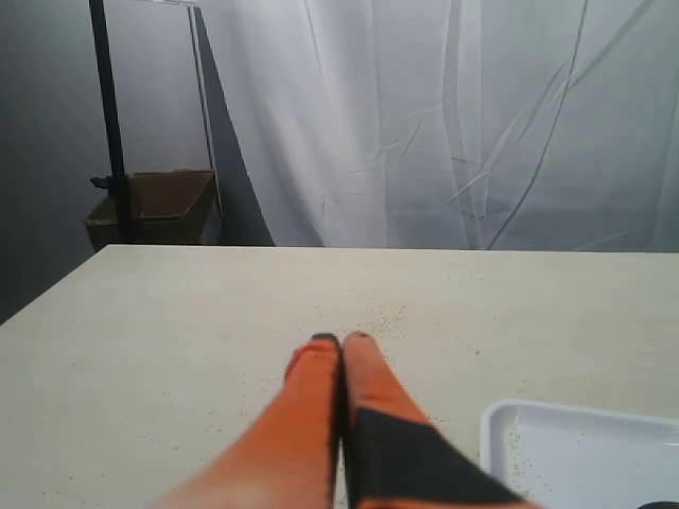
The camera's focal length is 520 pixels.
**Question:** I'd like the distance from the camera to the tray located at (573, 451). Give it in inches. Round it. Leave out the unit.
**Answer:** 15

**Question:** Can you see whether the cardboard box located at (160, 203) or the black stand located at (109, 118) is farther from the camera?
**Answer:** cardboard box

**Question:** Relative to the camera, is the surface at (51, 374) farther off than the surface at (229, 177)? (Y/N)
**Answer:** N

**Question:** Does the surface at (676, 294) lie farther from the camera than the surface at (529, 222)? (Y/N)
**Answer:** N

**Question:** I need the actual distance from the black stand located at (109, 118) to the surface at (529, 222), not the on-screen one. Give it in inches. Round it. Leave out the unit.
**Answer:** 27

**Question:** Is distance camera to the surface at (270, 115) smaller than 17 inches? (Y/N)
**Answer:** N

**Question:** Give me the depth of the surface at (586, 57). Give it in inches. Round it. Leave out the unit.
**Answer:** 28

